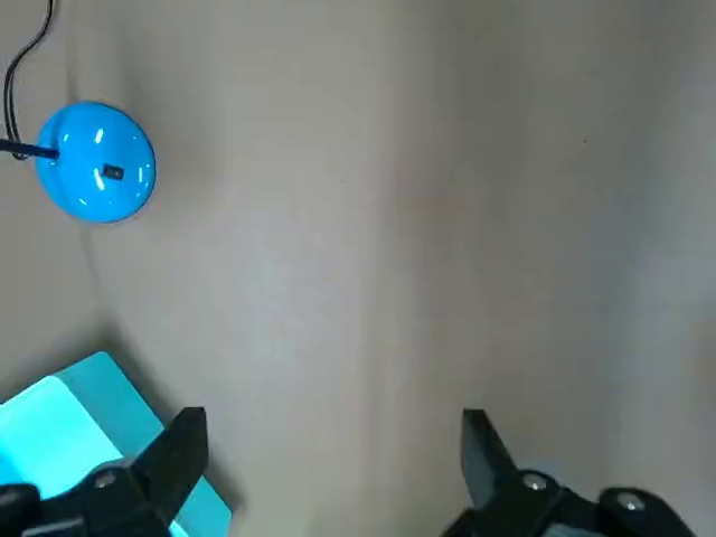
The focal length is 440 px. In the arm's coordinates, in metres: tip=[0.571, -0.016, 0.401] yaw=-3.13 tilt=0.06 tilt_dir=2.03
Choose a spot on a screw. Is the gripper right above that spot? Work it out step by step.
Screw: pixel (628, 500)
Going straight down, the gripper lands at: (350, 258)
Offset right in the image ≈ 0.064 m
Offset up in the image ≈ 0.015 m (as if seen from straight overhead; perspective puts the point's pixel below the landing spot)
Image right, in the arm's axes = (cos(yaw), sin(yaw)) = (cos(-3.13), sin(-3.13)) = (-1.000, -0.012)
Image up, in the arm's axes = (-sin(yaw), cos(yaw)) = (0.012, -1.000)
Move = offset right * image right + offset up * image up = 0.064 * (-1.000, -0.012) + 0.015 * (0.012, -1.000) = (-0.064, -0.016) m
Goal = tip + move = (0.571, -0.016) + (-0.064, -0.016) = (0.507, -0.032) m
Distance to move = sqrt((-0.064)^2 + (-0.016)^2) = 0.066 m
Lined up (within 0.02 m)? 0.066 >= 0.02, so no
